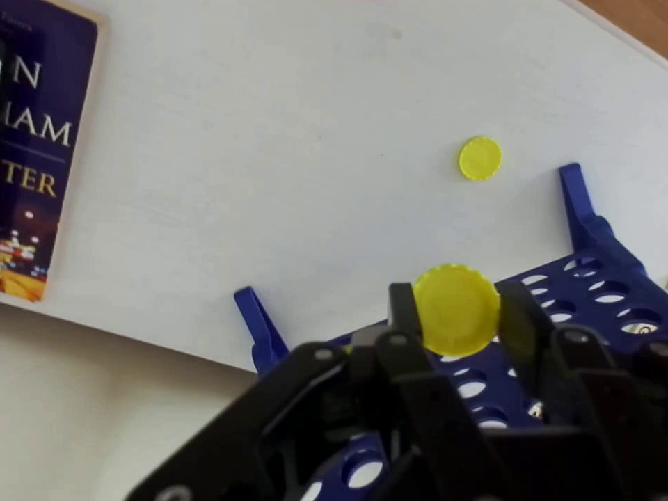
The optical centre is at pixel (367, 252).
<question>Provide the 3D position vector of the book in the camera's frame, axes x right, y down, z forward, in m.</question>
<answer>(-0.187, -0.131, 0.298)</answer>
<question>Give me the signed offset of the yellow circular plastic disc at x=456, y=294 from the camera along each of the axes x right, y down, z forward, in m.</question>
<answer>(0.030, 0.014, 0.173)</answer>
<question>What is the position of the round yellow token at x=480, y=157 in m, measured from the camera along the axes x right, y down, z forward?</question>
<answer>(0.082, -0.070, 0.372)</answer>
